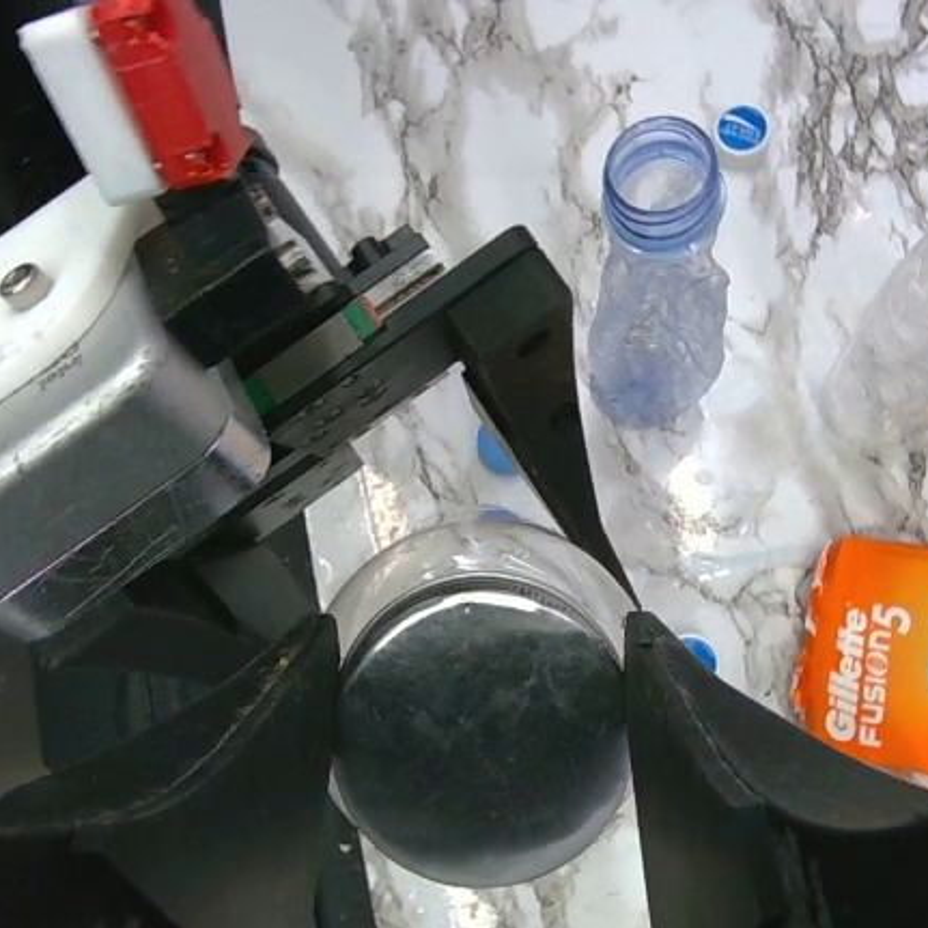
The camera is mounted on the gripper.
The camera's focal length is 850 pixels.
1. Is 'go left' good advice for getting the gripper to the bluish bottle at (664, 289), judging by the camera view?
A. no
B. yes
A.
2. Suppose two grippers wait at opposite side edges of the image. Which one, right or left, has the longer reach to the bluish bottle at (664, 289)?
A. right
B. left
B.
